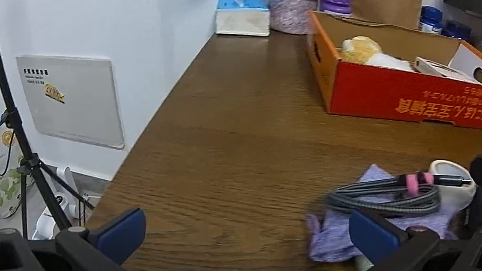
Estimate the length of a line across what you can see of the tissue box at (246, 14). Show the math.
Real size ≈ 9.9 cm
Edge pixels: (215, 13), (269, 16)
Size in the image = √((269 − 215)² + (16 − 13)²) = 54 px
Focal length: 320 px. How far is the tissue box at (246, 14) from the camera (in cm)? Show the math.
Distance = focal length × real size ÷ size in the image = 320 × 9.9 ÷ 54 = 58.7 cm
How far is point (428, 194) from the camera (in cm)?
19.6
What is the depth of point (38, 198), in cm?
108.9
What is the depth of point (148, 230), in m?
0.227
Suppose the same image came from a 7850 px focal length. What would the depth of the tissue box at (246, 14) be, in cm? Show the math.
Distance = focal length × real size ÷ size in the image = 7850 × 9.9 ÷ 54 = 1439.2 cm
